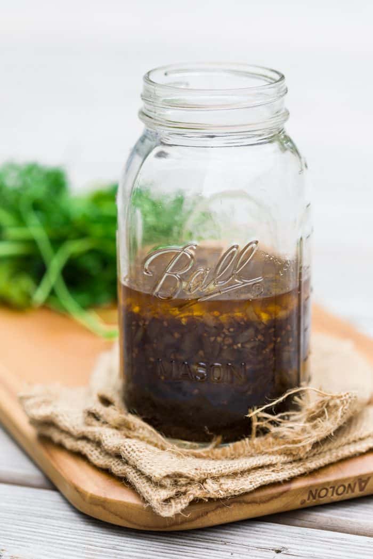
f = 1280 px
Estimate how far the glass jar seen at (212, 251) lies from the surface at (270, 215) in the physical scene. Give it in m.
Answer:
0.040
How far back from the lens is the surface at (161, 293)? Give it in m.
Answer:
0.610
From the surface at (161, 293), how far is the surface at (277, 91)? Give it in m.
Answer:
0.110
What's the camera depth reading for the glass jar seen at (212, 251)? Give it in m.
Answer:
0.642
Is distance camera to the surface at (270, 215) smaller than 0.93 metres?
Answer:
Yes
